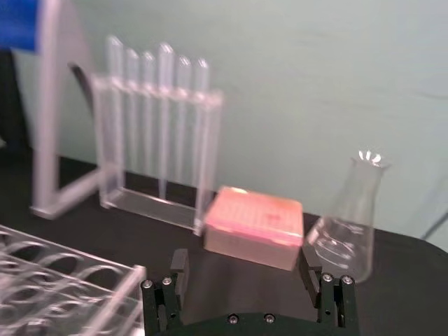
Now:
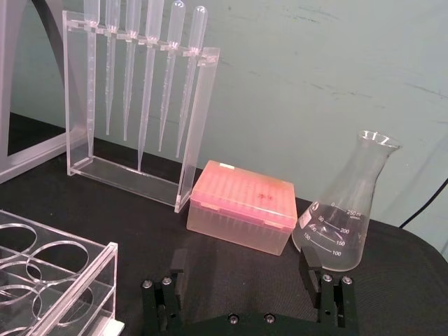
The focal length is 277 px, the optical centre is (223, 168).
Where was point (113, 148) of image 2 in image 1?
[140, 180]
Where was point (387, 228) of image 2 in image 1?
[403, 240]
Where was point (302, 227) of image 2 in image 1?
[311, 243]
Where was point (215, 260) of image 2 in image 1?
[231, 277]
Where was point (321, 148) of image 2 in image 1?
[339, 162]
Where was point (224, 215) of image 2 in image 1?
[236, 236]
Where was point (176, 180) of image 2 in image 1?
[194, 206]
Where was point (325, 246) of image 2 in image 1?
[333, 260]
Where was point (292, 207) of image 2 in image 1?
[298, 225]
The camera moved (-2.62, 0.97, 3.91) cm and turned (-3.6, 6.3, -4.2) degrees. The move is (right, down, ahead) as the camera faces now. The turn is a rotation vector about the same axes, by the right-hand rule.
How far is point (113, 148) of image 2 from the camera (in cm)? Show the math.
In image 1: (140, 180)
Lens distortion: small
Corrected for the turn = (140, 180) rotated by (3.6, -6.3, 4.2) degrees = (106, 155)
Parallax in x = 106 - 113 = -7 px, too small to triangulate
Estimated depth ≈ 42.7 cm
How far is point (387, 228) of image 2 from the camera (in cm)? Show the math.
In image 1: (403, 240)
Lens distortion: small
Corrected for the turn = (403, 240) rotated by (3.6, -6.3, 4.2) degrees = (356, 229)
Parallax in x = 356 - 387 = -31 px
Pixels from centre = 356 - 223 = 133 px
Depth = (focal length · move right - pixels from centre · move ahead) / parallax = (277 · (-2.62) - 133 · 3.91) / (-31) = (-725.74 - 520.03) / (-31) = -1245.77 / (-31) = 40.2 cm
